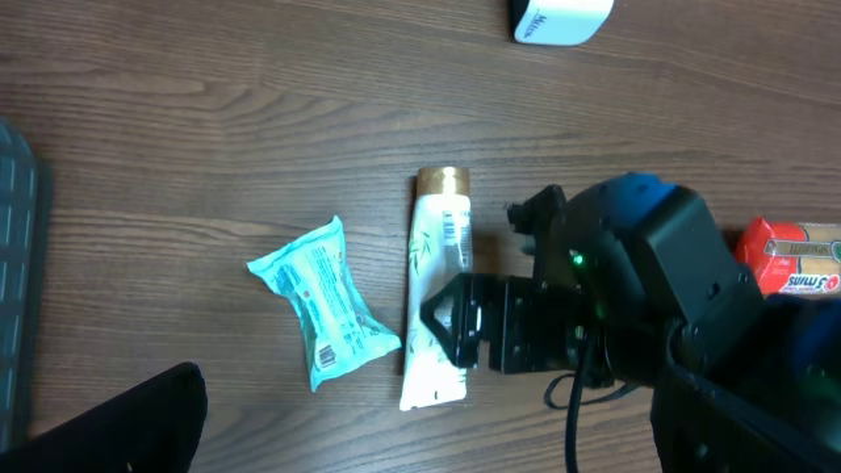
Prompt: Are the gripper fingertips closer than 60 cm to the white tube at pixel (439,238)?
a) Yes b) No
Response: a

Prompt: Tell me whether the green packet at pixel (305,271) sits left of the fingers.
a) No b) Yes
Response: b

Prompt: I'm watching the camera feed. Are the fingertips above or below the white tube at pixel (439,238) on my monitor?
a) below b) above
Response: a

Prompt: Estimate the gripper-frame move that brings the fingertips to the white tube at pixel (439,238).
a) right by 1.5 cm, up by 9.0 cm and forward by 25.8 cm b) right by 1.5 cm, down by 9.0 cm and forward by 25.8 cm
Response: b

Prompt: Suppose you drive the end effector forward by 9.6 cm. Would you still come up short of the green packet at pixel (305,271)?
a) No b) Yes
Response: b

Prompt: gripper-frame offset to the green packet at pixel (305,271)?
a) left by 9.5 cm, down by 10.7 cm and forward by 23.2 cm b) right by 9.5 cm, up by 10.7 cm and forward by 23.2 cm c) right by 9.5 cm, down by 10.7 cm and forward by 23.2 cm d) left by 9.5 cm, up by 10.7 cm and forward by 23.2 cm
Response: a

